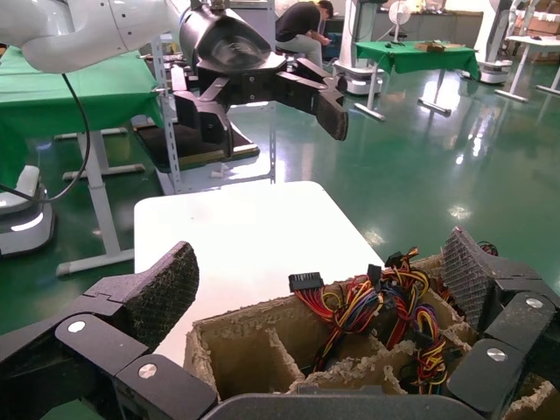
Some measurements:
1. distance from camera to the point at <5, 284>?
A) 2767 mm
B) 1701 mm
B
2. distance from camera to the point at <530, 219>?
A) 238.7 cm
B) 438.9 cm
A
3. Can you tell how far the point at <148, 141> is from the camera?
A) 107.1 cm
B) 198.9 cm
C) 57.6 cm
B
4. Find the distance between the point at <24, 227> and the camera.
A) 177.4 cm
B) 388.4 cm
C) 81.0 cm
A
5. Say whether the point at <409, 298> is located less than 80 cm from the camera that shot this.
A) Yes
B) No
A
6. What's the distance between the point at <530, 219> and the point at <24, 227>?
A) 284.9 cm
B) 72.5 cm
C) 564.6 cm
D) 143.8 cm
A
